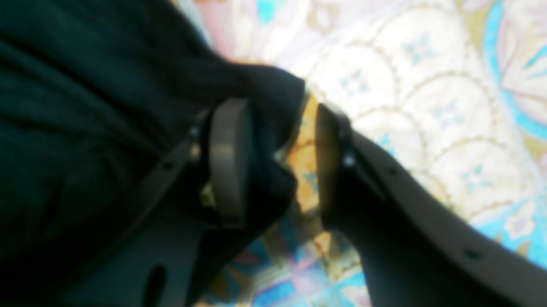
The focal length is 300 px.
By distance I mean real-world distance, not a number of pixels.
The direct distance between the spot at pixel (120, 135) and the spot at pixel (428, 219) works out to 11.3 centimetres.
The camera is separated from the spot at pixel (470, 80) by 11.5 centimetres.
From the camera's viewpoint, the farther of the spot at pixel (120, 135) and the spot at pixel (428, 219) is the spot at pixel (120, 135).
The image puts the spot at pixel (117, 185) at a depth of 12.4 centimetres.
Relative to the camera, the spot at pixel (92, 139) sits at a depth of 12.3 centimetres.
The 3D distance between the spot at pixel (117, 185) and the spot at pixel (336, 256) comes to 9.6 centimetres.
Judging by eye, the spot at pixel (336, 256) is 13.1 centimetres from the camera.
